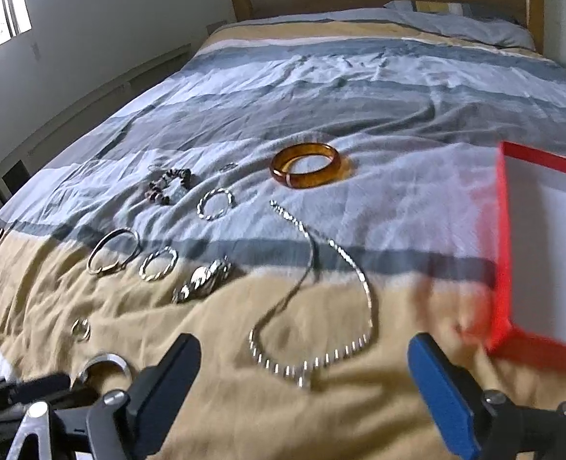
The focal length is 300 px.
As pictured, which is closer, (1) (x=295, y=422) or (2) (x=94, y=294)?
(1) (x=295, y=422)

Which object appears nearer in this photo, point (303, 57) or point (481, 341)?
point (481, 341)

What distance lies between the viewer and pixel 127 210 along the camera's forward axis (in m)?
0.332

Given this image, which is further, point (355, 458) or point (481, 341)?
point (481, 341)

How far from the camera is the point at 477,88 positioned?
1.456 feet

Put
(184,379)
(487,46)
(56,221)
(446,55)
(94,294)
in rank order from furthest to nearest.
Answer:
(487,46), (446,55), (56,221), (94,294), (184,379)

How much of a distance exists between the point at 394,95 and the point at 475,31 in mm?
1111

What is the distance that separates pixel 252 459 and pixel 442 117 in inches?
17.25

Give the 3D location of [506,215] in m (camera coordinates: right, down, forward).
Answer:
(0.151, -0.013, 0.162)

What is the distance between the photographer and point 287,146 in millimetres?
348

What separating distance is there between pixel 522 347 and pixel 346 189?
19.9cm

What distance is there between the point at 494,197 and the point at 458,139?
0.114 metres

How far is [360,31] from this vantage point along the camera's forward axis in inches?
41.07

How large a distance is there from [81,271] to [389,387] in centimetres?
31.9

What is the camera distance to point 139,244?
285 mm

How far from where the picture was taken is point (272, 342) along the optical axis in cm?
17.0

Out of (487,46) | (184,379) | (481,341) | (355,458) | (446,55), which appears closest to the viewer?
(184,379)

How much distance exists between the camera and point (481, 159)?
272 mm

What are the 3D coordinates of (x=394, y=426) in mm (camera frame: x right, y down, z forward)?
(56, 99, 120)

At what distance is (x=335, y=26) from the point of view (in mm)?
1106

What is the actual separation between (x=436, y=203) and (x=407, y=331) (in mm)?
133

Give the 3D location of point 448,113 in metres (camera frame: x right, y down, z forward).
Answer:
(0.237, -0.175, 0.364)

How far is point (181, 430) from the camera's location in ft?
0.429
